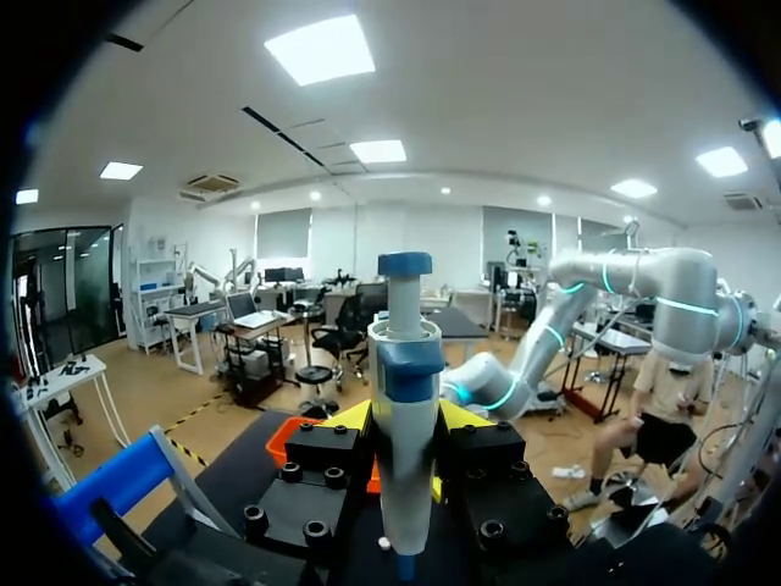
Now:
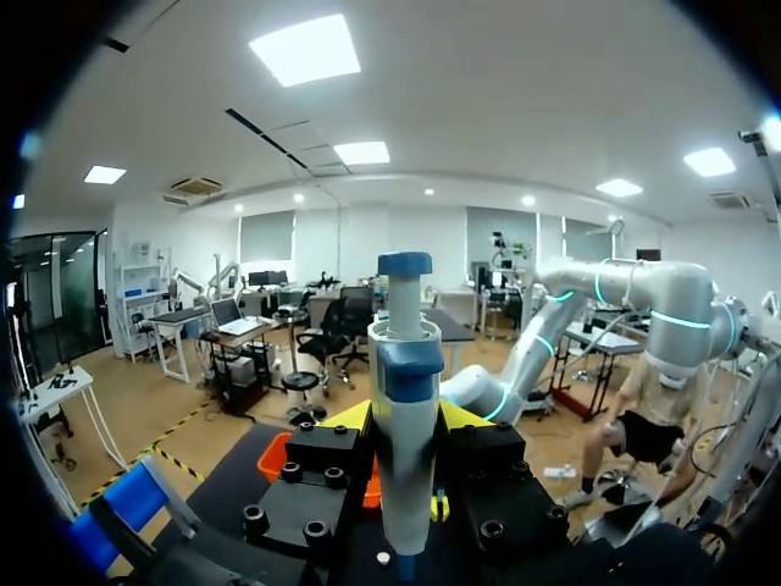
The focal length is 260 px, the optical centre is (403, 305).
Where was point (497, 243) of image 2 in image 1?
[511, 241]
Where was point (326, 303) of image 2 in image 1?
[341, 300]
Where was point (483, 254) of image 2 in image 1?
[499, 253]
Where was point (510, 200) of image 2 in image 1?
[526, 200]
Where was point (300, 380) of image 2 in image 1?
[314, 373]
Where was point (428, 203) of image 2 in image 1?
[445, 202]
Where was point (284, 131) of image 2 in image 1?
[301, 129]
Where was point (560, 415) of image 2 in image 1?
[572, 416]
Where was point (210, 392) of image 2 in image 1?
[223, 384]
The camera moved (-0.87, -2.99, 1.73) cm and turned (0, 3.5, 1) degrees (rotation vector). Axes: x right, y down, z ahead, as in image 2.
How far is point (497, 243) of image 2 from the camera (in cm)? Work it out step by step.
Match in image 1: (511, 241)
Lens distortion: too large to triangulate
Depth ≈ 212.2 cm
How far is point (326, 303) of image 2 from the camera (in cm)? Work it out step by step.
Match in image 1: (341, 300)
Lens distortion: small
Corrected for the turn = (341, 300) rotated by (0, -3.5, -1) degrees = (324, 301)
Disparity in x = 324 - 326 = -2 px, too small to triangulate
Depth ≈ 386.4 cm
